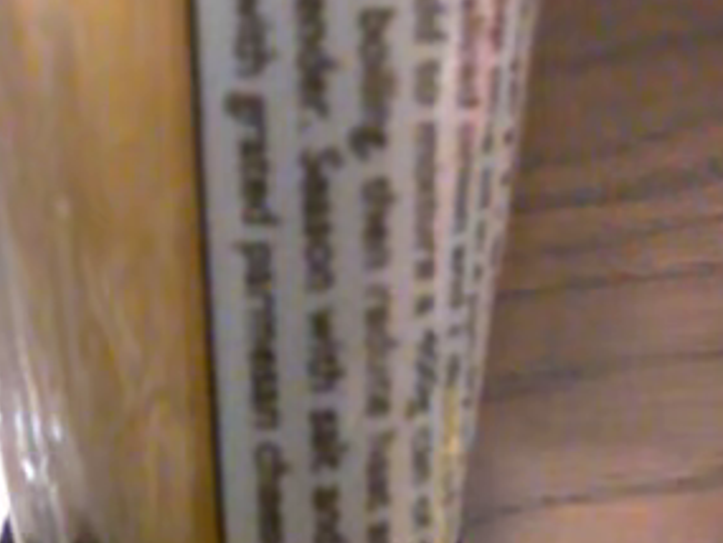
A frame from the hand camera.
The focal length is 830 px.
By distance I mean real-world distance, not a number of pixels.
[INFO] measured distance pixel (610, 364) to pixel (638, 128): 0.030 m
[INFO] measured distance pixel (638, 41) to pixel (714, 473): 0.058 m
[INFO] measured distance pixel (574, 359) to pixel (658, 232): 0.019 m
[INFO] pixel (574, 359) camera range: 0.109 m
